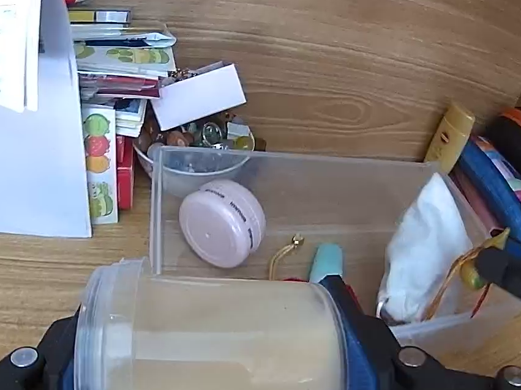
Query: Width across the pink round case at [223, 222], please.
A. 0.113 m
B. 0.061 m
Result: B
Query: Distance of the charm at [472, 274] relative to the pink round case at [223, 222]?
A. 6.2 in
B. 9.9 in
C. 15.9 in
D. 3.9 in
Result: A
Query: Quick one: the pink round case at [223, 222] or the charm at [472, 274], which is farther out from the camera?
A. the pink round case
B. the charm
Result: A
